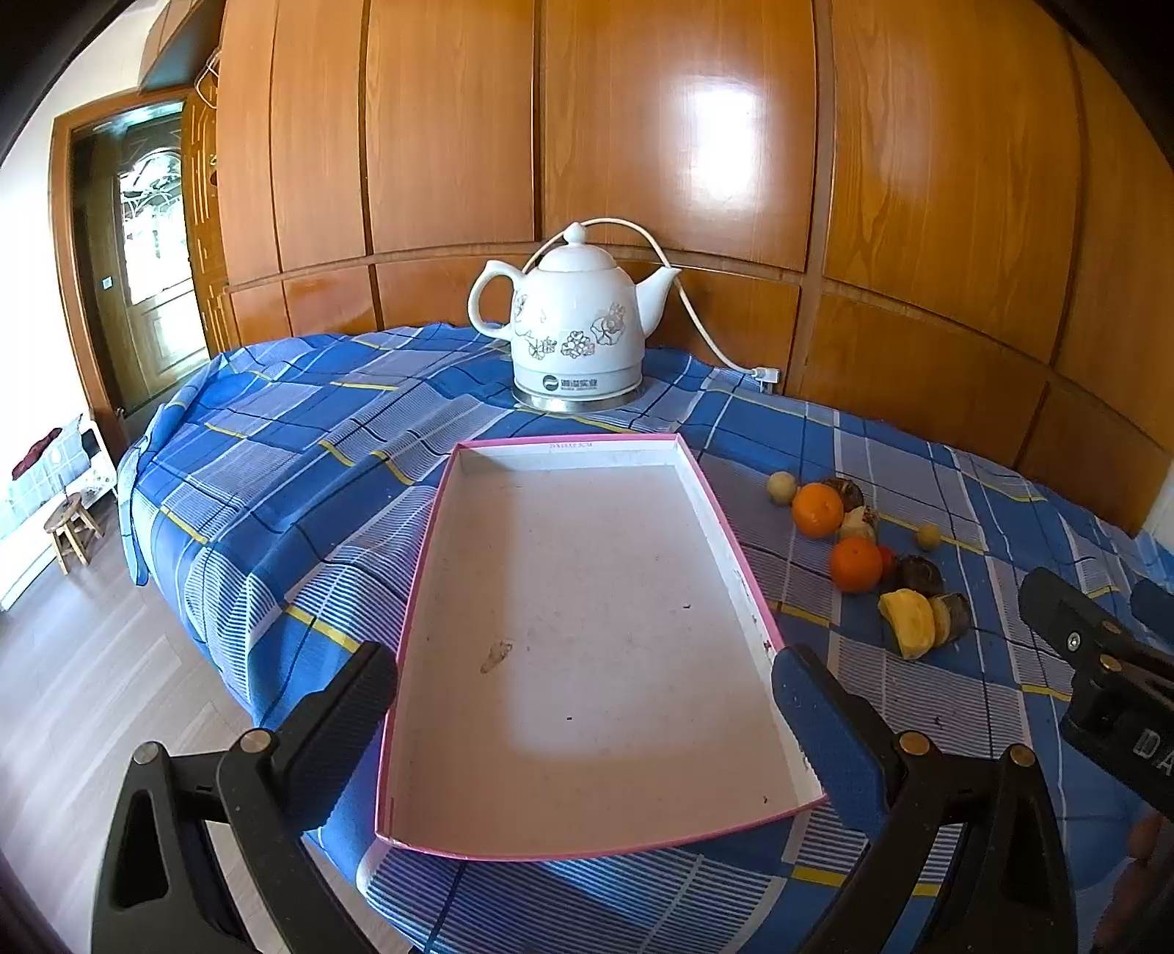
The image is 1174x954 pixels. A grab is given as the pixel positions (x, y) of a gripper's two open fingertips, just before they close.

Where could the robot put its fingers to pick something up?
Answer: [[922, 522], [936, 558]]

